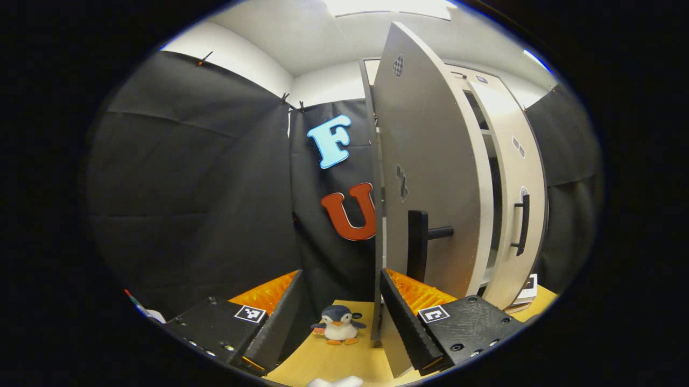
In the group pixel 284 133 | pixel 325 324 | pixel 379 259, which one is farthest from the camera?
pixel 284 133

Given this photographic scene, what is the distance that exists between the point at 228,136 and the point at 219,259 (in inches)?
22.70

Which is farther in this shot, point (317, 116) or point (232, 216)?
point (317, 116)

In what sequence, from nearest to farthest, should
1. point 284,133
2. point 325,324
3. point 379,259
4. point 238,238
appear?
point 379,259
point 325,324
point 238,238
point 284,133

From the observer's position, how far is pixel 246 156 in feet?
2.20

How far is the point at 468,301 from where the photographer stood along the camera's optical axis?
0.06 m

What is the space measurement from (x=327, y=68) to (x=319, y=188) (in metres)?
1.51

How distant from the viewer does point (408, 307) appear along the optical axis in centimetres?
7.3

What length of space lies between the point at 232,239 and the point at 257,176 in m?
0.35

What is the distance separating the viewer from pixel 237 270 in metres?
0.58

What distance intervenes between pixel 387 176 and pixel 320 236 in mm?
780

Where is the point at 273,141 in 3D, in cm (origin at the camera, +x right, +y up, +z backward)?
(-40.3, 33.9, -84.0)

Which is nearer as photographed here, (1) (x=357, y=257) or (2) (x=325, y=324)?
(2) (x=325, y=324)

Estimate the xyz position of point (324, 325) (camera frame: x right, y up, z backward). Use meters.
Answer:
(-0.096, -0.587, -0.508)

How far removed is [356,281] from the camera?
97.9cm

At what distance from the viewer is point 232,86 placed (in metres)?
0.49

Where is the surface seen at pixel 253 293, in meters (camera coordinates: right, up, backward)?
(-0.061, -0.071, -0.084)

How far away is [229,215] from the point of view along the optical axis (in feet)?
1.92

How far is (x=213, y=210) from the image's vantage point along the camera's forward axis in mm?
521

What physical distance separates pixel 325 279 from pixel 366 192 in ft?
2.23

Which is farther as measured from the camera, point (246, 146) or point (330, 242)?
point (330, 242)

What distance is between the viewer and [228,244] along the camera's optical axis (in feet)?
1.86

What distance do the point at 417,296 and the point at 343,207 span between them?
895 millimetres
